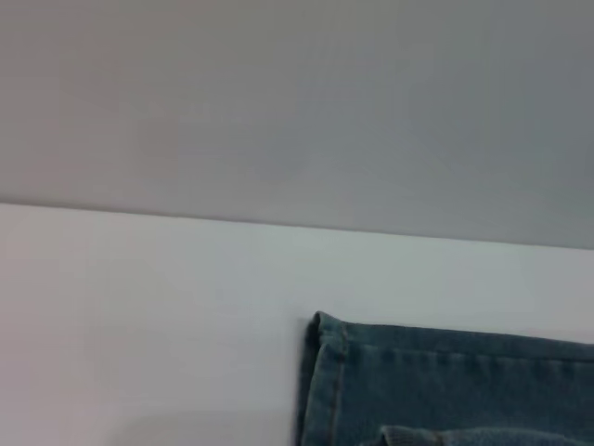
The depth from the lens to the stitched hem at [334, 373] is 33.6 centimeters.
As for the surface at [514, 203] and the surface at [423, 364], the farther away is the surface at [514, 203].
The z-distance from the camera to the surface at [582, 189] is 39.8 centimeters.
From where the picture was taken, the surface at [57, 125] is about 32.0 centimeters away.
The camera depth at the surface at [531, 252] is 44.0 centimeters.
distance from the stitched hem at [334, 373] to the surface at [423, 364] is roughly 5.8 centimeters
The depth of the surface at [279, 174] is 37.4 centimeters.
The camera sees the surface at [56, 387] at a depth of 30.4 centimeters.
